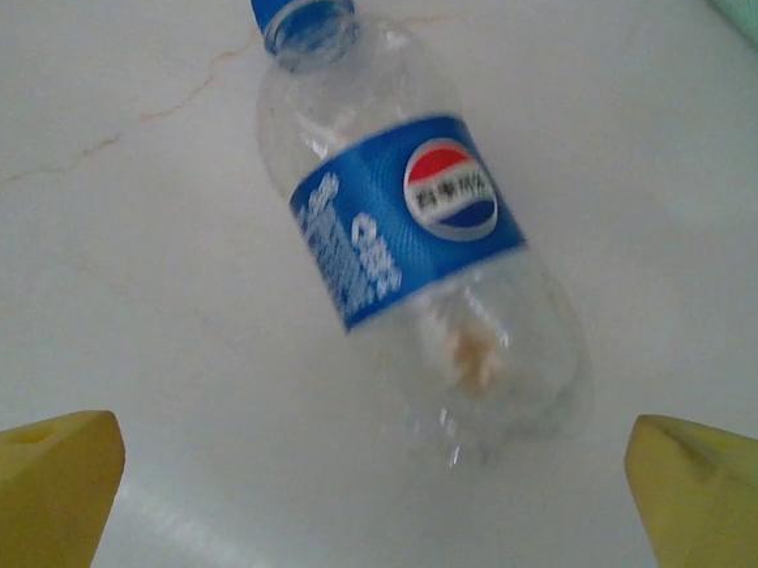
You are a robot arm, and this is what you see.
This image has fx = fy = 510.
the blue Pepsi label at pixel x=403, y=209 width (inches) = 2.0
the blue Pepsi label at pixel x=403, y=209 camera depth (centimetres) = 12.5
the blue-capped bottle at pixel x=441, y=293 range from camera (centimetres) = 12.2
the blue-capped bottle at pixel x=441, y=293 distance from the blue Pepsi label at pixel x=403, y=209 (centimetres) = 2.2
